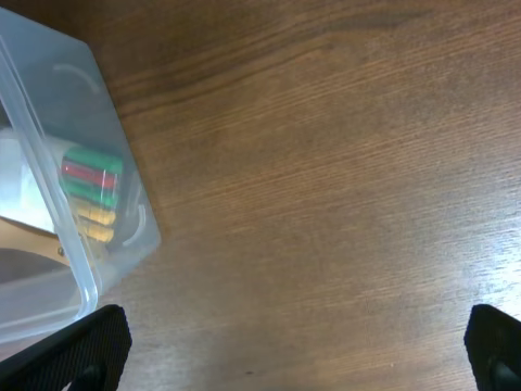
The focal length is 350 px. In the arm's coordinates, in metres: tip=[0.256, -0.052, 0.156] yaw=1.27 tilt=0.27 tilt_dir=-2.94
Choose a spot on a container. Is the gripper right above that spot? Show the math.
Container: at (38, 144)
Where the gripper would land: (324, 199)
Error right in the picture ≈ -0.139 m
Error up in the picture ≈ 0.043 m
Picture right, in the arm's axes = (cos(yaw), sin(yaw)) = (cos(1.27), sin(1.27)) = (0.296, 0.955)
Picture up, in the arm's axes = (-sin(yaw), cos(yaw)) = (-0.955, 0.296)
Move = error right * picture right + error up * picture up = -0.139 * (0.296, 0.955) + 0.043 * (-0.955, 0.296) = (-0.082, -0.120) m
Goal = tip + move = (0.256, -0.052) + (-0.082, -0.120) = (0.174, -0.172) m
Length of the move = sqrt((-0.082)^2 + (-0.120)^2) = 0.145 m
Lined up (within 0.02 m)? 0.145 >= 0.02, so no
